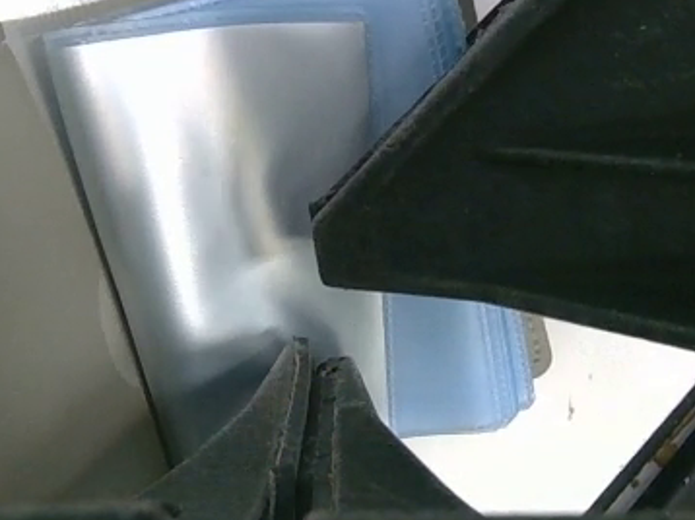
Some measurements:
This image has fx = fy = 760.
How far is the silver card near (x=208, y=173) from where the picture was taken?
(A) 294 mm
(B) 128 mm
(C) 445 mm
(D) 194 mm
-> B
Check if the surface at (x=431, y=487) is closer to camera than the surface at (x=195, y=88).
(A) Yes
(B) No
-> A
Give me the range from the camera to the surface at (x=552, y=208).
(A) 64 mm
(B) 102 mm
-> B
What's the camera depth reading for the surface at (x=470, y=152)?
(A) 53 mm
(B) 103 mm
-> B
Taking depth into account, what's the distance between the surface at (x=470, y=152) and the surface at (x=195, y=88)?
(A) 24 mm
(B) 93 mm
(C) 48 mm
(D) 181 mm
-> C
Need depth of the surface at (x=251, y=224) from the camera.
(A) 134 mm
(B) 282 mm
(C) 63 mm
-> A
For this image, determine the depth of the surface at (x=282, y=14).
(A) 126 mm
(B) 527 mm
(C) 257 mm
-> A
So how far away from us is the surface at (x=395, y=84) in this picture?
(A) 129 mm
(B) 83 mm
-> A
